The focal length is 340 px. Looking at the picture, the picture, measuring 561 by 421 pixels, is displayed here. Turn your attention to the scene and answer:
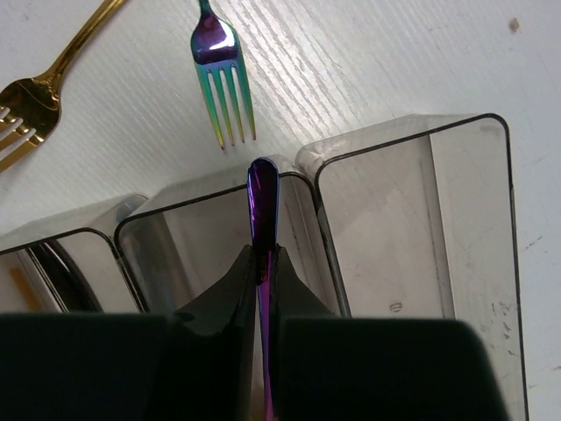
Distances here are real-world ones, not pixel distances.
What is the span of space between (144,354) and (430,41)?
19.6 cm

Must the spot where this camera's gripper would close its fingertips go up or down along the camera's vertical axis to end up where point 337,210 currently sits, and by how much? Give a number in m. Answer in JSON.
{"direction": "up", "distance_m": 0.020}

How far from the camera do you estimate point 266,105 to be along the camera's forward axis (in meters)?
0.176

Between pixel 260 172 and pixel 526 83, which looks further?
pixel 526 83

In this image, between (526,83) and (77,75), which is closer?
(77,75)

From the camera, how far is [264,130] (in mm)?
180

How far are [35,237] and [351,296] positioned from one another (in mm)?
182

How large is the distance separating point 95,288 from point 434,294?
206 millimetres

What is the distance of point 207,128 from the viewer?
0.580ft

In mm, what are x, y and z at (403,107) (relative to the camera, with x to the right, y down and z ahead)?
(66, -58, 183)

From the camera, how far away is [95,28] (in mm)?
158

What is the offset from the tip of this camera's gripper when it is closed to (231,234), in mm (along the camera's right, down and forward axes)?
(-21, -6, 45)

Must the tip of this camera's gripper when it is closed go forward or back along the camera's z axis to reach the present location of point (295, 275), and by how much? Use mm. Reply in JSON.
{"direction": "back", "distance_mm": 43}

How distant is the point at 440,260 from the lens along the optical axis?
21.2 cm

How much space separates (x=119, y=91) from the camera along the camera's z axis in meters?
0.168

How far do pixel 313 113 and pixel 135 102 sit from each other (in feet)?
0.295

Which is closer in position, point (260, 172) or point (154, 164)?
point (260, 172)

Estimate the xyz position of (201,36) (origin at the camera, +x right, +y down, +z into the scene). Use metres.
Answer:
(-0.038, -0.086, 0.163)

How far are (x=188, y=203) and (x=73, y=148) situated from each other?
65mm

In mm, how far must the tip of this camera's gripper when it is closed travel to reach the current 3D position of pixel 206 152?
67

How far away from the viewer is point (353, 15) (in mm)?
168

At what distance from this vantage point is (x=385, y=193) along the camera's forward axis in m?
0.196

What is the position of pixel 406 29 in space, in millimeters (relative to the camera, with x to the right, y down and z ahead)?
(63, -94, 172)

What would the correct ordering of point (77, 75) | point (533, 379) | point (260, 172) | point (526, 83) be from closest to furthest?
point (260, 172) → point (77, 75) → point (526, 83) → point (533, 379)

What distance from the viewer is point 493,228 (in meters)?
0.209

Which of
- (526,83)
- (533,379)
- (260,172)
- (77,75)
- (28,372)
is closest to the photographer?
(28,372)

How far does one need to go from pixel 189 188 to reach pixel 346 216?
8.9cm
